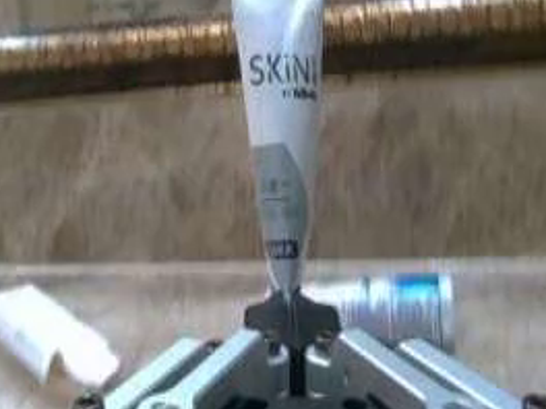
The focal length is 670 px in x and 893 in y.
Pixel (398, 288) sits 49.8 cm from the camera.
The camera is separated from pixel (398, 244) by 60.5 cm.
The camera sees pixel (131, 145) at a depth of 63.0 cm.
From pixel (542, 151) to pixel (348, 160) it is 16.0 cm.
Depth comparison of pixel (470, 32) and pixel (29, 209): the farther is pixel (29, 209).
